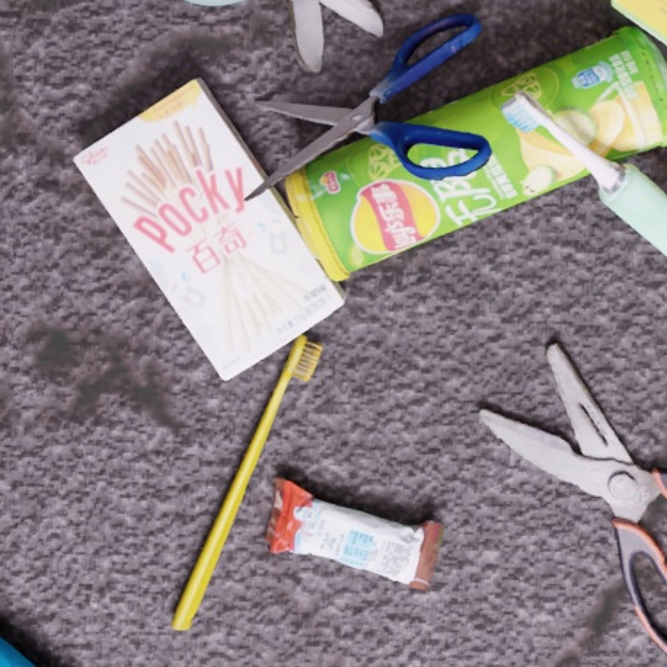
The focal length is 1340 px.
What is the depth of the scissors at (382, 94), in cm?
73.7
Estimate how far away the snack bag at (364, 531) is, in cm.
78.7
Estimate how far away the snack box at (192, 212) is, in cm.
77.3
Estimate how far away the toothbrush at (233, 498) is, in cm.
78.9
